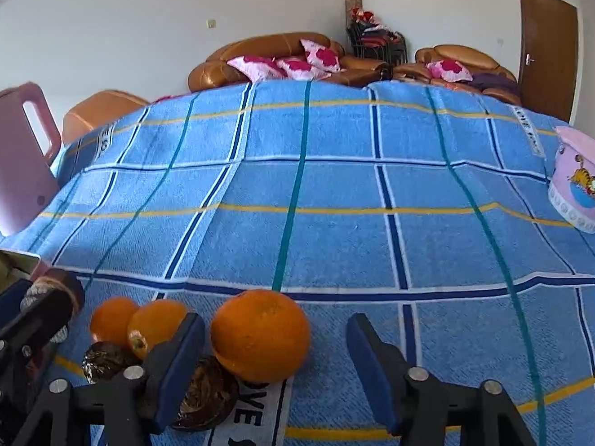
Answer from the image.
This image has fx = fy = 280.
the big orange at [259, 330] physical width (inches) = 1.7
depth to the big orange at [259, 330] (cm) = 11.0
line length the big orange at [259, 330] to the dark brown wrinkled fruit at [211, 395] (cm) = 3.7
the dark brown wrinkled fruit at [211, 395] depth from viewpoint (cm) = 10.5
